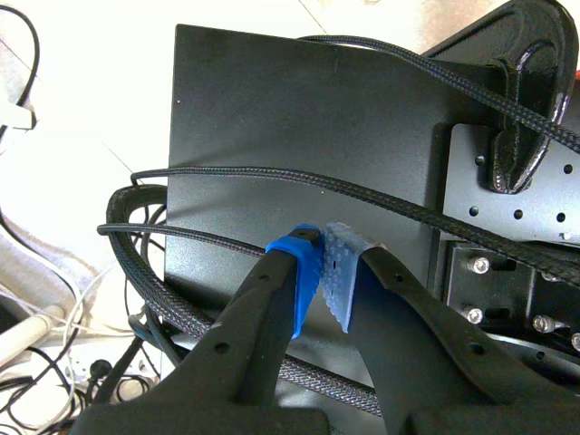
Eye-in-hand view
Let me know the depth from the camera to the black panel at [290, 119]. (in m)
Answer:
about 0.198 m
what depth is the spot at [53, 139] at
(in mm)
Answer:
about 754 mm
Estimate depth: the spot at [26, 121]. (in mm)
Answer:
about 739 mm
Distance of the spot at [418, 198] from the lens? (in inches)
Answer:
about 8.3 in
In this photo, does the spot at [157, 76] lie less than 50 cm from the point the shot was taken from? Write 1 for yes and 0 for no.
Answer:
0
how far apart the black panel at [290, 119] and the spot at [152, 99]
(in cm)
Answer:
about 67.1 cm
